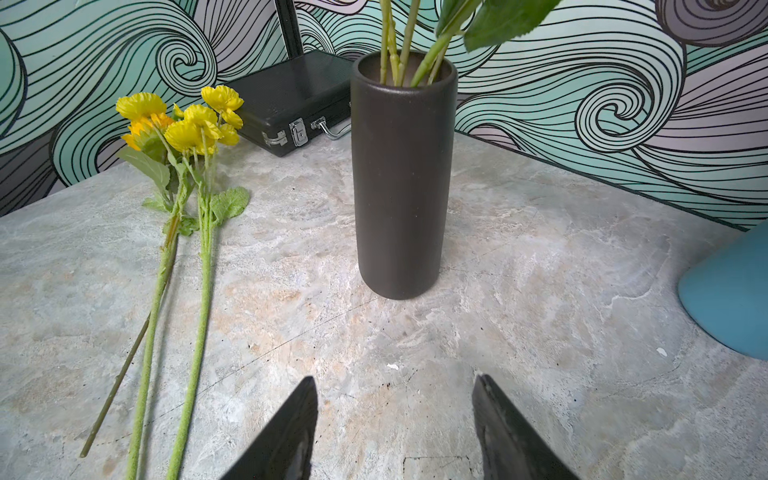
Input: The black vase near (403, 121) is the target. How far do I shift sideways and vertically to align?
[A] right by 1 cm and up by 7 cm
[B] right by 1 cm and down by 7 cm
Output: A
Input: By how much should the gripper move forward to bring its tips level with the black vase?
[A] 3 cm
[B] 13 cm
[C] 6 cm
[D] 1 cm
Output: B
